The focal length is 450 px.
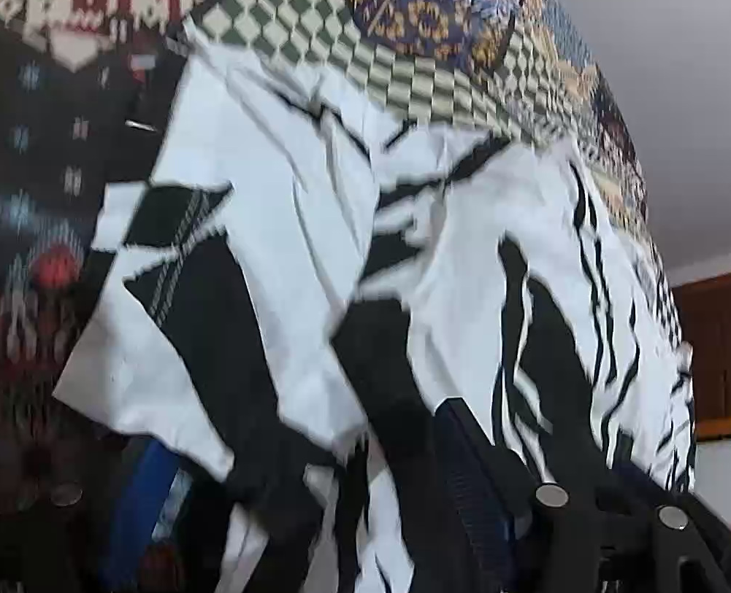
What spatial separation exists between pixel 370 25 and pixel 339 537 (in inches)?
12.83

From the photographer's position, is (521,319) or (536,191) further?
(536,191)

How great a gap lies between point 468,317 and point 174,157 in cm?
11.0

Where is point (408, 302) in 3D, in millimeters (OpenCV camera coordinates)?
(14, 2, 141)

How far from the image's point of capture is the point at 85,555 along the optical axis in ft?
0.183

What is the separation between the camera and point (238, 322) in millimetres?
113

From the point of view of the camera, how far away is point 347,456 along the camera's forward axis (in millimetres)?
122

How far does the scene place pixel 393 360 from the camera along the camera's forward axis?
13.2 centimetres

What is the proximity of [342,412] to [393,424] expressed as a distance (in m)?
0.017

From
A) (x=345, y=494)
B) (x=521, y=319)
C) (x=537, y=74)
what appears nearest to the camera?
(x=345, y=494)

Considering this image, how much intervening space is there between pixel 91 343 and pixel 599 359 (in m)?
0.231

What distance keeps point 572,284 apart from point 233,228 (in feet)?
0.558

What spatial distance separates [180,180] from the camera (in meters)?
0.112

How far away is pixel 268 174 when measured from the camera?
0.442 feet

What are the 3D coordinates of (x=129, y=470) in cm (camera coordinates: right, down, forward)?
(-4.5, 3.5, 7.4)

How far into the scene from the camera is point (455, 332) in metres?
0.151

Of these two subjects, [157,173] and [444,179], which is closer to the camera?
[157,173]

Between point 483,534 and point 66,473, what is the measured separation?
91 millimetres

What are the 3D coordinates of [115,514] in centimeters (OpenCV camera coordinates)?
(-4.3, 4.0, 6.4)

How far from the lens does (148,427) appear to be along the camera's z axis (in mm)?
91

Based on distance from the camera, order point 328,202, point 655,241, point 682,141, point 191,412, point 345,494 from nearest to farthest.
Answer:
point 191,412 → point 345,494 → point 328,202 → point 682,141 → point 655,241

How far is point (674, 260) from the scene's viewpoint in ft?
6.848
